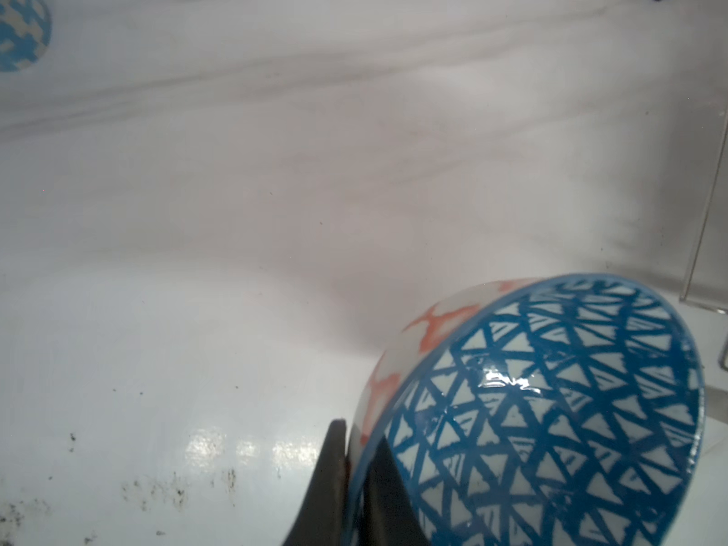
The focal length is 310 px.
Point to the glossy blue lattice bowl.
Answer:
(537, 401)

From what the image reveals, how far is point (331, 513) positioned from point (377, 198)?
0.131m

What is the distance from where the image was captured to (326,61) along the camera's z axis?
0.151 m

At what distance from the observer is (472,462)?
0.397 ft

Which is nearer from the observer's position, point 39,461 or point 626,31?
point 39,461

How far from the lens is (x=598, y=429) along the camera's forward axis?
115 mm

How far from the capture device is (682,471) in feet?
0.346

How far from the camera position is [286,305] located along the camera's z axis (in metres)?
0.158

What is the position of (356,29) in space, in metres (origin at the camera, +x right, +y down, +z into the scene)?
(-0.004, -0.117, 0.153)

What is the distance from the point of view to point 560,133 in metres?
0.189

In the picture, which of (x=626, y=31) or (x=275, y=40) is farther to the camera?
(x=626, y=31)

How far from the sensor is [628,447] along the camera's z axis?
0.112 meters

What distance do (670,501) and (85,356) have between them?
0.237m

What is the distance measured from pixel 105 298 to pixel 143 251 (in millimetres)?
26

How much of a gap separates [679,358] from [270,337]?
160mm

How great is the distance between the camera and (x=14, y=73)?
123mm

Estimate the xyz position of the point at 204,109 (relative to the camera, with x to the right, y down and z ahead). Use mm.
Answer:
(-76, -73, 141)

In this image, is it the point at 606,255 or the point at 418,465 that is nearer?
the point at 418,465
